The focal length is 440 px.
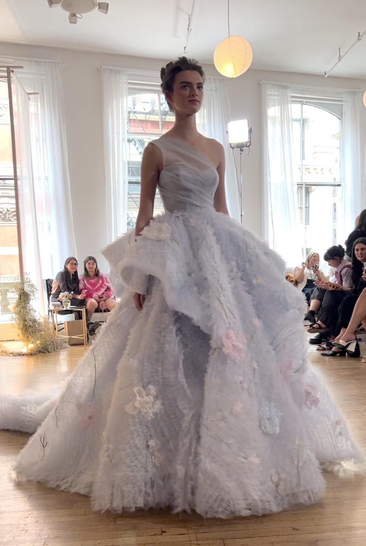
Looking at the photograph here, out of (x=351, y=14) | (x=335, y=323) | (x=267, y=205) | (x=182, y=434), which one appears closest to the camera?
(x=182, y=434)

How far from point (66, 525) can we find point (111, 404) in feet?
1.26

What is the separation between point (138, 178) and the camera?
6.82 meters

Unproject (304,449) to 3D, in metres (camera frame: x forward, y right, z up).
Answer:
(1.39, 0.39, -0.56)

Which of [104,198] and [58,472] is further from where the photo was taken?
[104,198]

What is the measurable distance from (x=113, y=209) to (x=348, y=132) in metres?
4.31

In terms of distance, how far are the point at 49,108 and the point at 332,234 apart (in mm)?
5035

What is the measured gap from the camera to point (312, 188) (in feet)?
25.0

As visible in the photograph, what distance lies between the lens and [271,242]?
705cm

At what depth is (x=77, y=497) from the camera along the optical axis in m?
1.53

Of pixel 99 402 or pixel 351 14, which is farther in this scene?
pixel 351 14

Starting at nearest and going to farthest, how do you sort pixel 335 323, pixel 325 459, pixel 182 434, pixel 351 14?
1. pixel 182 434
2. pixel 325 459
3. pixel 335 323
4. pixel 351 14

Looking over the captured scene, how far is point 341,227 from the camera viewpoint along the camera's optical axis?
25.0 ft

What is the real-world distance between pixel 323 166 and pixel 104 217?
394 centimetres

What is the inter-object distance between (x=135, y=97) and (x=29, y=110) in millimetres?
1710

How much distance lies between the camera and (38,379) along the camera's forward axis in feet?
10.9

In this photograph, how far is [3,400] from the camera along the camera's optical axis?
2275mm

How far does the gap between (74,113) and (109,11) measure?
5.09 ft

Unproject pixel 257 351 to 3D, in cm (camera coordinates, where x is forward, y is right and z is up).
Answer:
(144, 25, -26)

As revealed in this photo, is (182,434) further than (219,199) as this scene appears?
No

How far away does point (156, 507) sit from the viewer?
4.64 ft

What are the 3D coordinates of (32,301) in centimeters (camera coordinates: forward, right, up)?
(583, -201, -38)

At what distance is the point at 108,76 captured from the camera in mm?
6293
